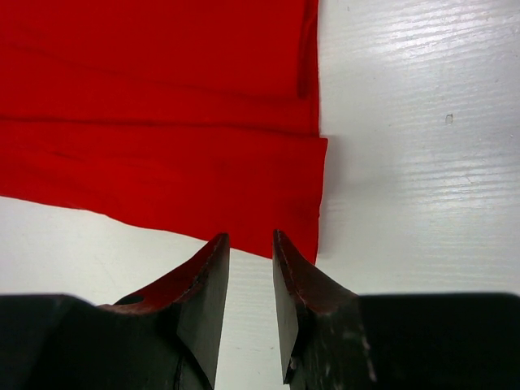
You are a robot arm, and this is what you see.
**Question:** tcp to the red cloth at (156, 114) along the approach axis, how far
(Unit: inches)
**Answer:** 3.6

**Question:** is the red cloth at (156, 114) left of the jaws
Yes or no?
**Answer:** yes

